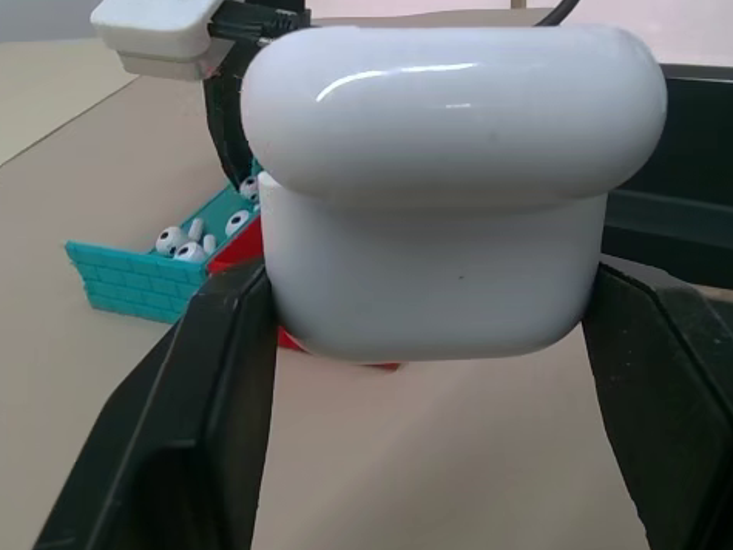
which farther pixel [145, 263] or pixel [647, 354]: pixel [145, 263]
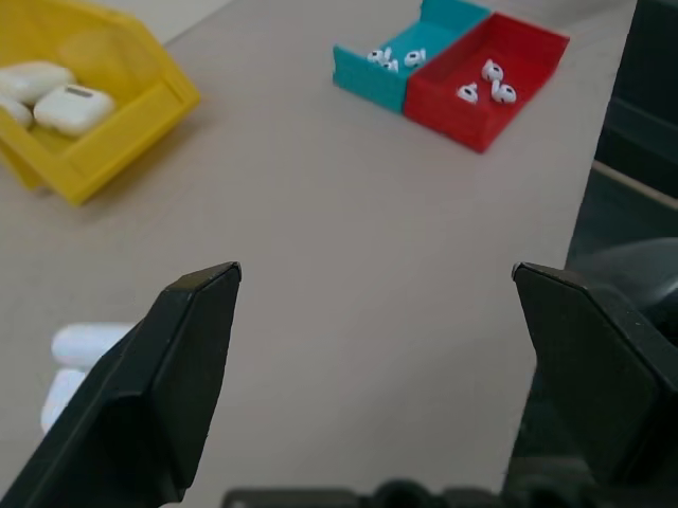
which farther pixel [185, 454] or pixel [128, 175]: pixel [128, 175]
